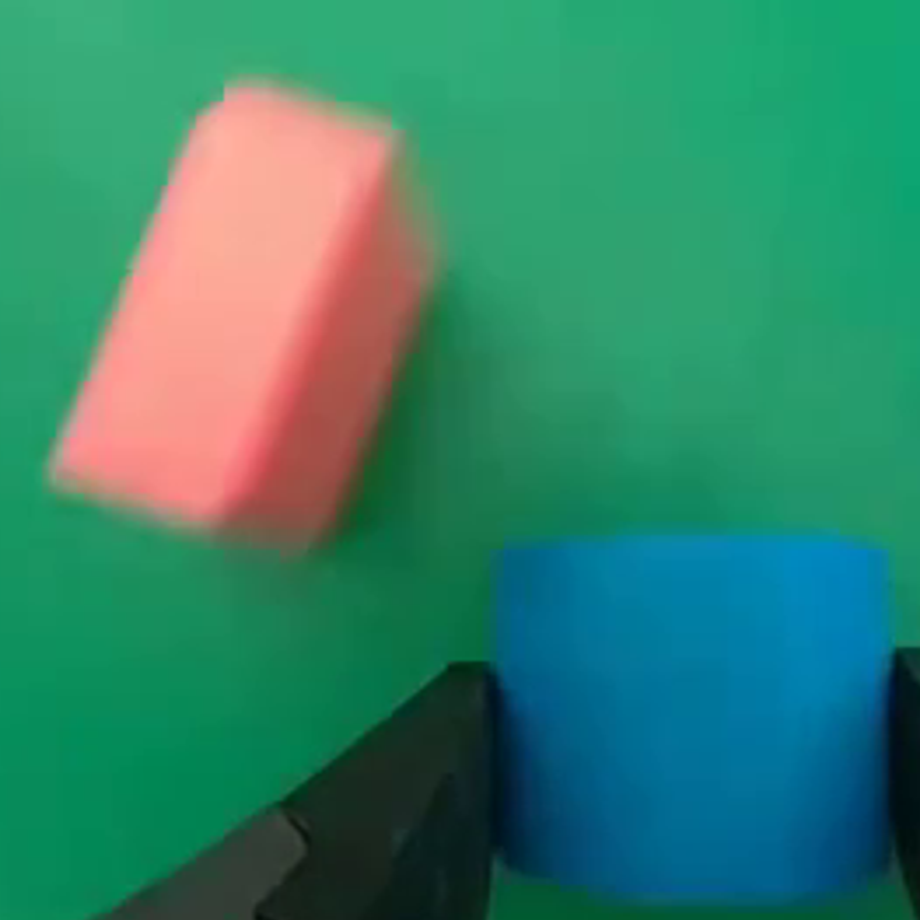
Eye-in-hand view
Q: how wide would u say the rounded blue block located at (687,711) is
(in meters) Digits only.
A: 0.032
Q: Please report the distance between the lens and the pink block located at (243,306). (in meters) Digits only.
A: 0.085
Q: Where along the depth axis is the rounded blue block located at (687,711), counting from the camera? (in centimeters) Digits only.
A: 8.9
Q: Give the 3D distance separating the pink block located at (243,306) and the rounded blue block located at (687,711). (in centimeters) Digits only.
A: 4.6
